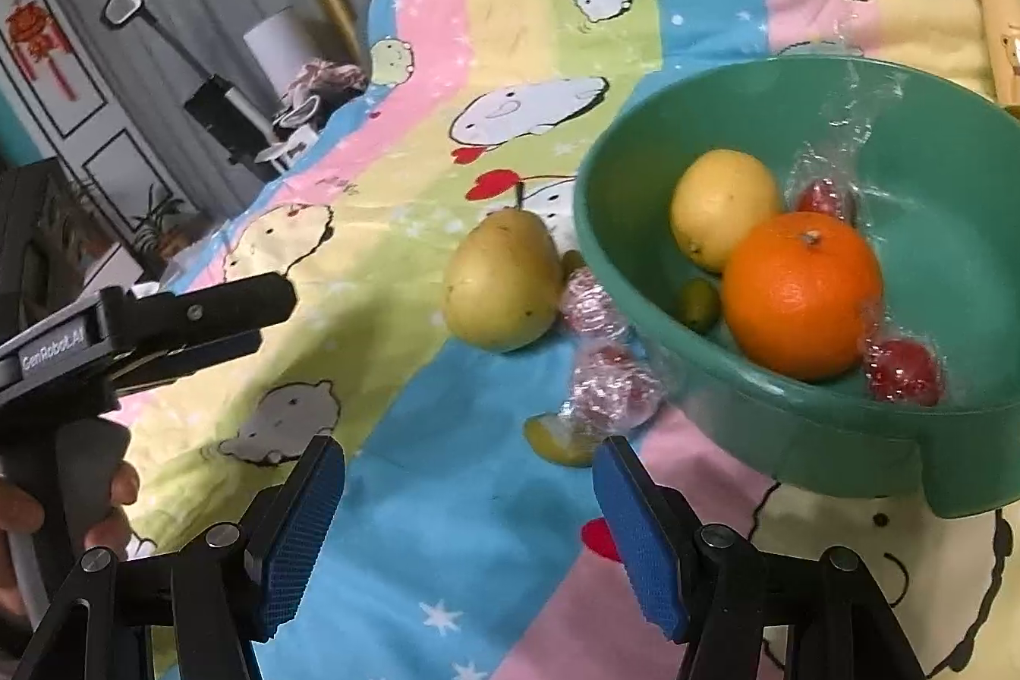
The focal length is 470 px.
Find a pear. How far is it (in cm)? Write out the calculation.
Pixel: (506, 273)
Opposite edges: (492, 351), (515, 208)
Apparent span = √((515 - 492)² + (351 - 208)²) = 145 px
Physical span ≈ 6.4 cm
Distance from the camera = focal length × physical span / apparent span = 470 × 6.4 / 145 = 20.7 cm
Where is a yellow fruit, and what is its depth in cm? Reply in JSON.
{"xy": [725, 194], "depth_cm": 16.6}
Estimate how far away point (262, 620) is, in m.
0.06
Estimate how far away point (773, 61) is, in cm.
16.8
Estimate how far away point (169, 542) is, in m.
0.21
